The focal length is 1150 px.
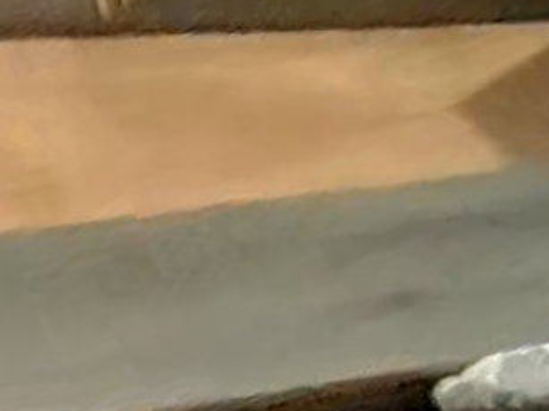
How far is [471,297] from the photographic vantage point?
75.4cm

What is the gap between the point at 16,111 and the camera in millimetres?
912

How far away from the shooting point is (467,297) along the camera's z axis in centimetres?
75.5

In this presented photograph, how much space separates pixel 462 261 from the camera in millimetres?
747

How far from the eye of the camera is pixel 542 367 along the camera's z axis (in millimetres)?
675

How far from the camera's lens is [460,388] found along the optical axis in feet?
2.206

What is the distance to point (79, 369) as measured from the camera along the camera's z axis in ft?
2.374
